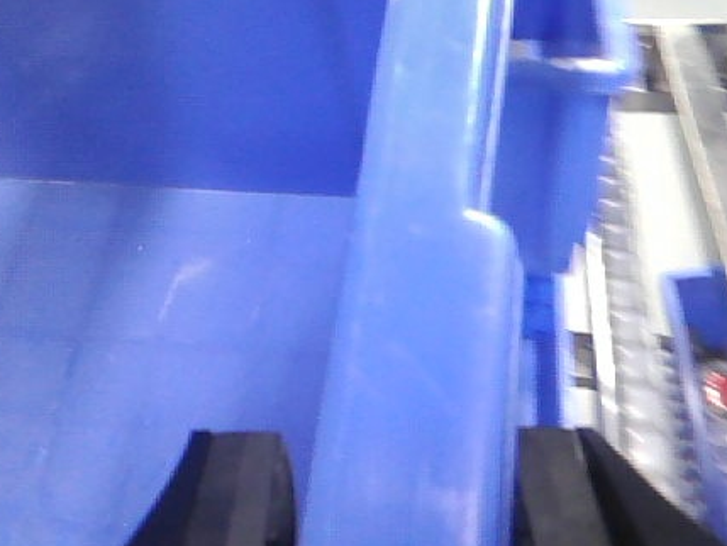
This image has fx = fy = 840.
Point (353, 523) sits 92 mm from the camera.
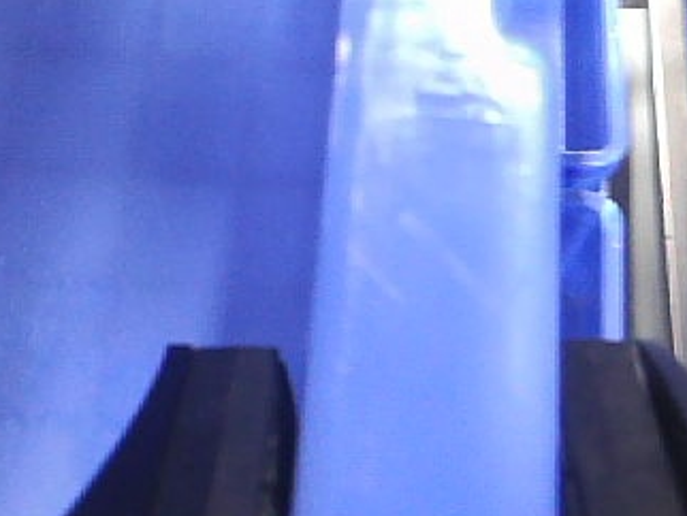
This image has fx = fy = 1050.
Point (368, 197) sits 100 mm from the camera.
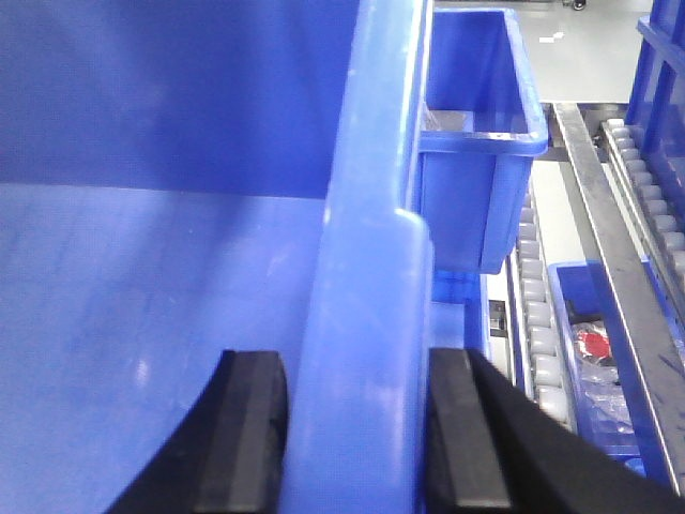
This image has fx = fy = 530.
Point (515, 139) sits 438 mm from the camera.
